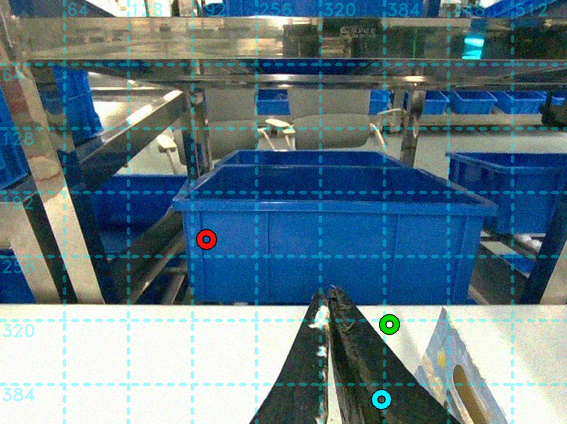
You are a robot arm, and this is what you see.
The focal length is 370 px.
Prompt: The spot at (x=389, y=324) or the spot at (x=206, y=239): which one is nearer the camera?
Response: The spot at (x=389, y=324).

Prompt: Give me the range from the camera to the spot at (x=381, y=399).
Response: 6.1 centimetres.

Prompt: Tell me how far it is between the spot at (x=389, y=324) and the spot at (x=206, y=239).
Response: 28.0 centimetres.

